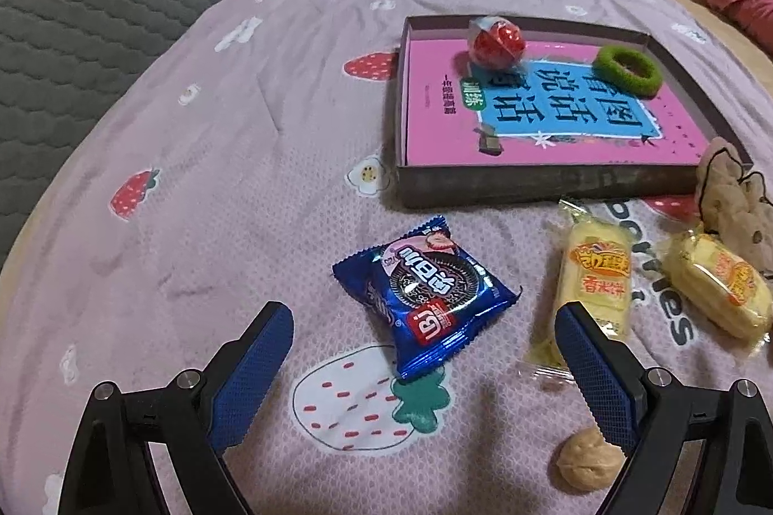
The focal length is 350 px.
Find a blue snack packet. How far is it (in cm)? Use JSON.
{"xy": [431, 291], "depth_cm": 16.1}
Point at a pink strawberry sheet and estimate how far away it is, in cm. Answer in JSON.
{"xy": [257, 132], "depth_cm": 26.6}
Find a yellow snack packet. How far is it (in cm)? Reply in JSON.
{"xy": [717, 281], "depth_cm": 14.2}
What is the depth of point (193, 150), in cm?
25.2
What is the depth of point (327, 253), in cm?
19.5
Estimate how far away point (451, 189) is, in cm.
21.5
